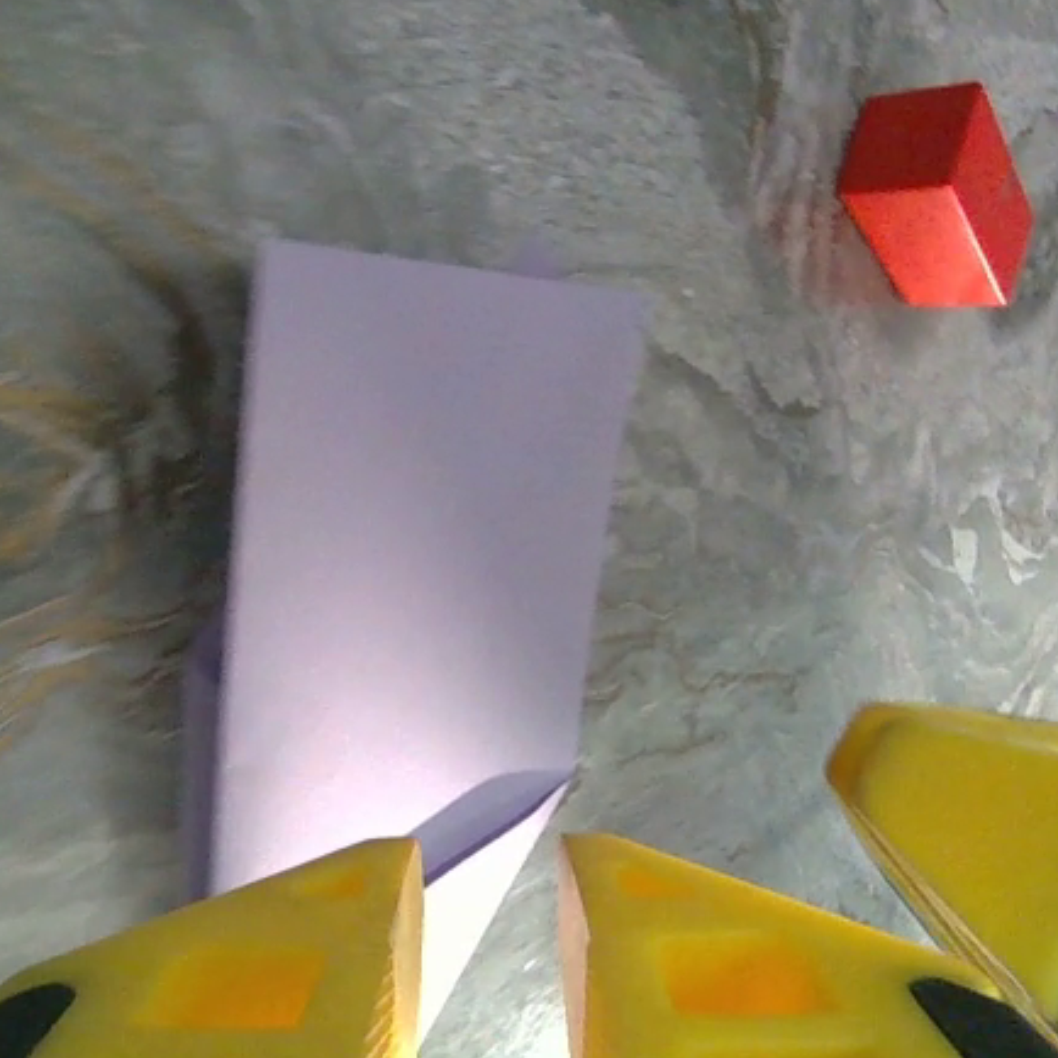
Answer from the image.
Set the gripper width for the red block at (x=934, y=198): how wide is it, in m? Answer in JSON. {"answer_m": 0.042}
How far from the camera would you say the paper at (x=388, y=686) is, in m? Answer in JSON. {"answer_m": 0.163}
